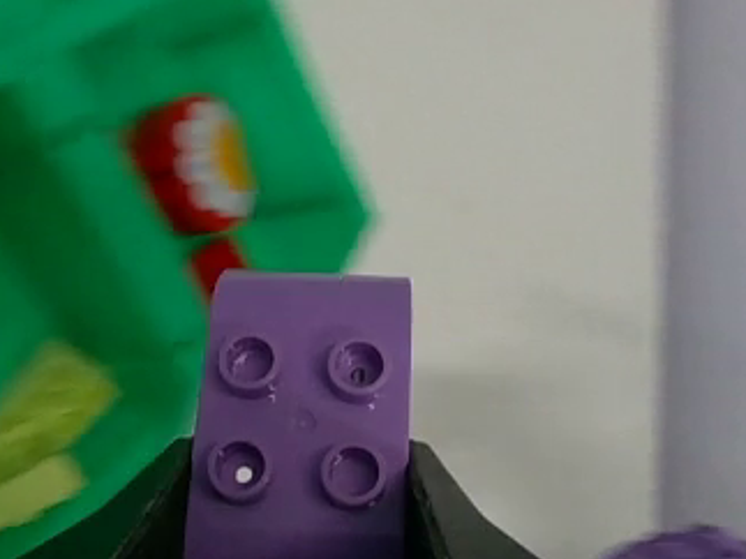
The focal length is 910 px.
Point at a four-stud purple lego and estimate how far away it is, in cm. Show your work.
Location: (296, 391)
Edge pixels: (194, 458), (404, 469)
Size in the image = √((404 - 194)² + (469 - 458)²) = 210 px
True size ≈ 3.1 cm
Distance from the camera = focal length × true size / size in the image = 910 × 3.1 / 210 = 13.4 cm
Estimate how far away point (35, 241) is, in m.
0.368
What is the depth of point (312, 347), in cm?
13.8
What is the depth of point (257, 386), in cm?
13.1
